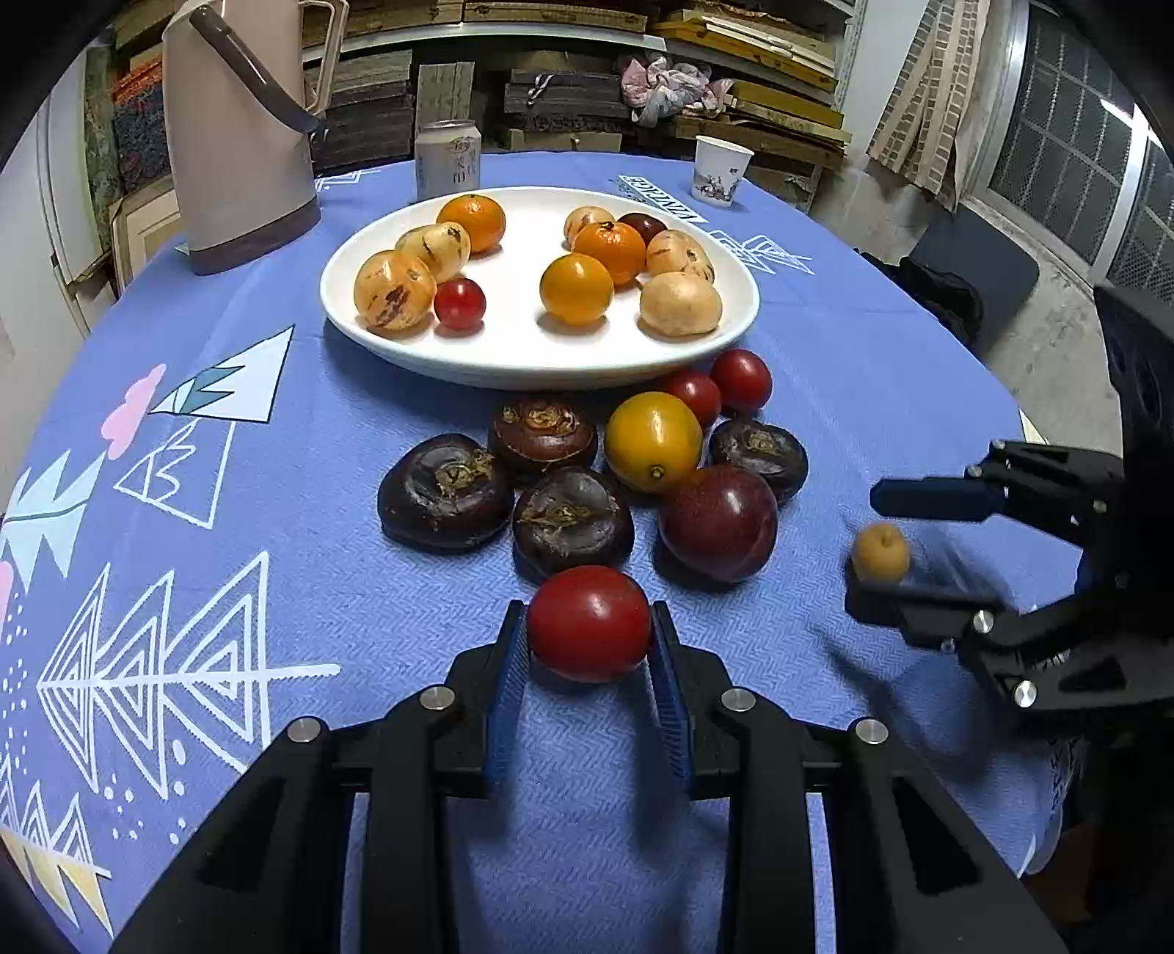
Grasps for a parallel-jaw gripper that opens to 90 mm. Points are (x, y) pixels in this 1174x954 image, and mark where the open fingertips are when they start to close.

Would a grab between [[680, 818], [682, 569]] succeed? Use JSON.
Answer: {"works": false, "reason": "finger_hits_object"}

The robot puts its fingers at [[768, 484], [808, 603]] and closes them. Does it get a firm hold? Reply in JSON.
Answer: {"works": false, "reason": "misses"}

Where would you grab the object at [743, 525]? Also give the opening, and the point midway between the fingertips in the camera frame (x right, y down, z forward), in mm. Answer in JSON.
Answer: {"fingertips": [[696, 459], [711, 651]], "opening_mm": 79, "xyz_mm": [41, 15, 155]}

